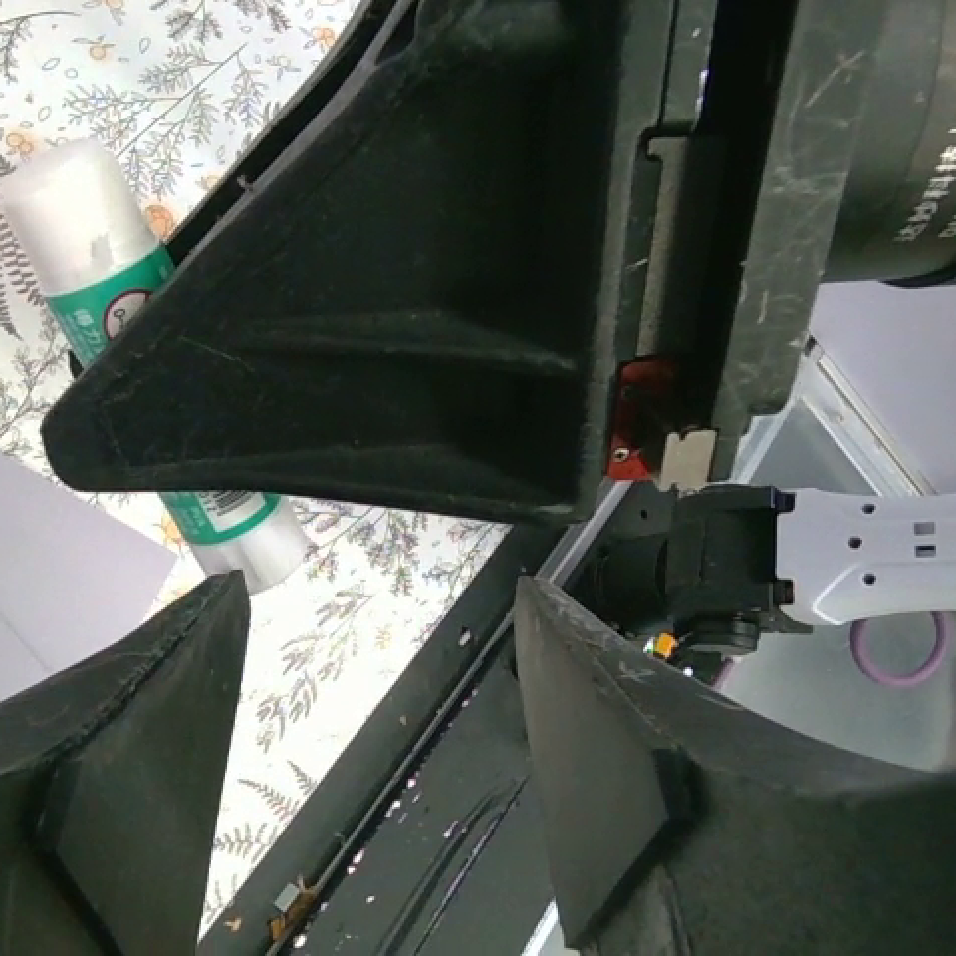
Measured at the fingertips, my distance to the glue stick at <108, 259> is 69mm.
